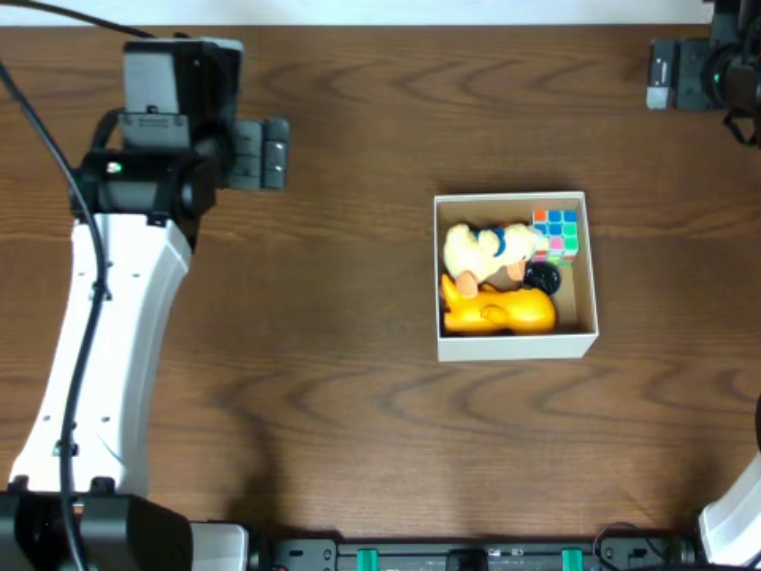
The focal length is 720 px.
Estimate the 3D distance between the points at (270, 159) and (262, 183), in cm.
2.5
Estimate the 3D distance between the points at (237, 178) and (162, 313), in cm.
21.9
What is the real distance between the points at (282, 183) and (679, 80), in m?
0.39
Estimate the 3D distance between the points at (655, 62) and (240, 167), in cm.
41.2
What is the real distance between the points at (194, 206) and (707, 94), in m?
0.49
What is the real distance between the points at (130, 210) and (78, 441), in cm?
15.3
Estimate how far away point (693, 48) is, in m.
0.68
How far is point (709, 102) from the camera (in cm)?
70.0
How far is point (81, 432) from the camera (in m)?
0.41
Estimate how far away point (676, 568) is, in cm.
71.8
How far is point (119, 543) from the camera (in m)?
0.39
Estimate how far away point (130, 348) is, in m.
0.44
